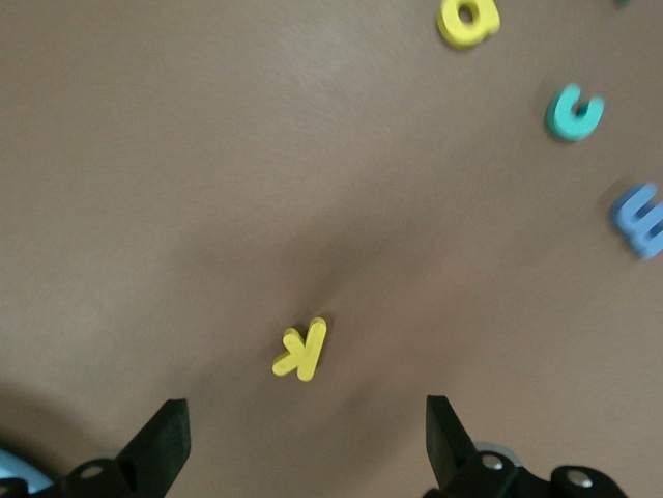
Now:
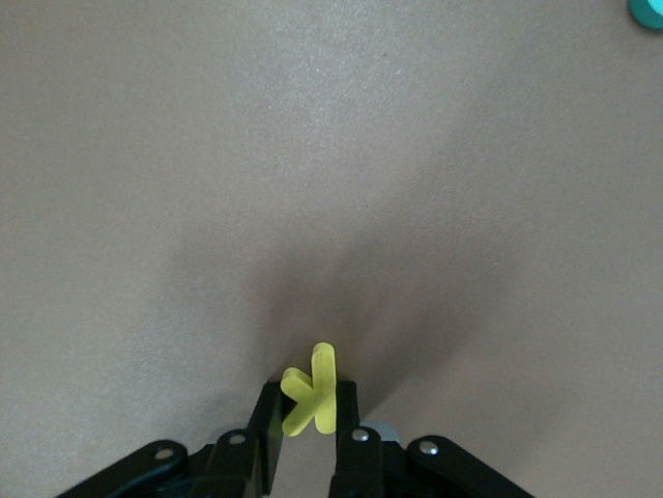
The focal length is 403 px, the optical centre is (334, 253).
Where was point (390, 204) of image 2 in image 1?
[365, 222]
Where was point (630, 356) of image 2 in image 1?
[505, 354]
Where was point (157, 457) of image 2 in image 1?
on the gripper
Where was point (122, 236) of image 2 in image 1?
[169, 207]
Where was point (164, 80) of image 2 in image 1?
[223, 103]
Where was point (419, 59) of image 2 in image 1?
[403, 127]
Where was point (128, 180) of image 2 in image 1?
[182, 168]
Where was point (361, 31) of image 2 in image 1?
[368, 99]
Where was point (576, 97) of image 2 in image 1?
[501, 174]
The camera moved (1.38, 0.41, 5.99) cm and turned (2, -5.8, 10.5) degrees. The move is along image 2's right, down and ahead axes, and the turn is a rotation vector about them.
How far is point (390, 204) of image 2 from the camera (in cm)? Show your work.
Same point in image 1: (365, 222)
Lens distortion: small
Without the rotation = (365, 222) rotated by (-2, 5.8, -10.5) degrees = (401, 227)
Disparity in y = 227 - 204 = 23 px
Pixels from centre = 227 - 253 = -26 px
Depth = (focal length * move down - pixels from centre * move ahead) / disparity = (403 * 0.41 - (-26) * 5.99) / 23 = (165.23 - (-155.74)) / 23 = 320.97 / 23 = 14.0 cm
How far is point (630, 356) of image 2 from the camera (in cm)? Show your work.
Same point in image 1: (505, 354)
Lens distortion: small
Without the rotation = (505, 354) rotated by (-2, 5.8, -10.5) degrees = (575, 336)
Disparity in x = 575 - 630 = -55 px
Pixels from centre = 575 - 334 = 241 px
Depth = (focal length * move right - pixels from centre * move ahead) / disparity = (403 * 1.38 - 241 * 5.99) / (-55) = (556.14 - 1443.59) / (-55) = -887.45 / (-55) = 16.1 cm
